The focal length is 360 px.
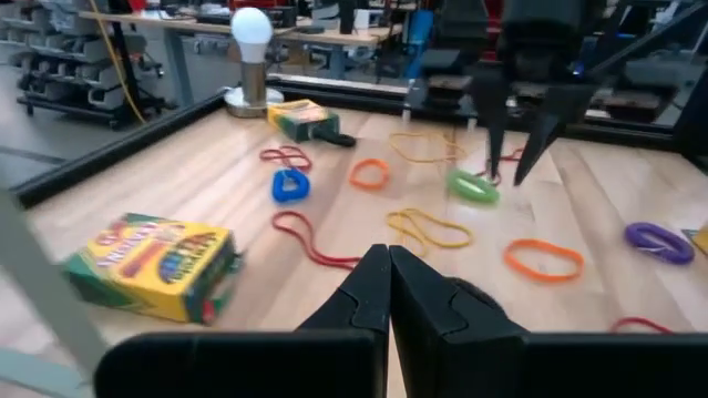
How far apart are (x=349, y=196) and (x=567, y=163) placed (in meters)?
0.312

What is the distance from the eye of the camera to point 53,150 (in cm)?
227.0

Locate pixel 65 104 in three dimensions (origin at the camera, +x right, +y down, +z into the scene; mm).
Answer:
(-2096, -685, 2601)

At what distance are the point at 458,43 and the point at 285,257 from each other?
42.2 cm

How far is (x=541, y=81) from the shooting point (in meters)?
0.276

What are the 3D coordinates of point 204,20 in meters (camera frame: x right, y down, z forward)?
(-0.806, -0.962, 1.932)

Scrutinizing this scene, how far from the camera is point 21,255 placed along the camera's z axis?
13.4 centimetres

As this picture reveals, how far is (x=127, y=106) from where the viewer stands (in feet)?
8.661

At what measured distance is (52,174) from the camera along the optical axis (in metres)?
0.372

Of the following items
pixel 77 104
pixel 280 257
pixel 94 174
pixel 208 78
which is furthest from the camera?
pixel 208 78

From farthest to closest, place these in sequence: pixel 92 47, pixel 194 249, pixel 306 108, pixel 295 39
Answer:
pixel 92 47 → pixel 295 39 → pixel 306 108 → pixel 194 249

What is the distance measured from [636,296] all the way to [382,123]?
0.404 meters

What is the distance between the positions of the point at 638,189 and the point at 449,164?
0.227 metres

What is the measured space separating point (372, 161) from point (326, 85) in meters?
0.298

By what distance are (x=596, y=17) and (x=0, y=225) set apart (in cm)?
33.4

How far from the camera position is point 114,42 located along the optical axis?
7.830 feet

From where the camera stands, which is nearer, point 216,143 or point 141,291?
point 141,291

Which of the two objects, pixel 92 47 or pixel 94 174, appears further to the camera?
pixel 92 47

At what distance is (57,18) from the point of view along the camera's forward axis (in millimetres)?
2220

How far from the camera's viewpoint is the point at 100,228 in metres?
0.326

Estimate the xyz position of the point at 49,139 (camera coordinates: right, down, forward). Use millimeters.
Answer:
(-2056, -404, 2413)

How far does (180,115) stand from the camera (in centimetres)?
53.7
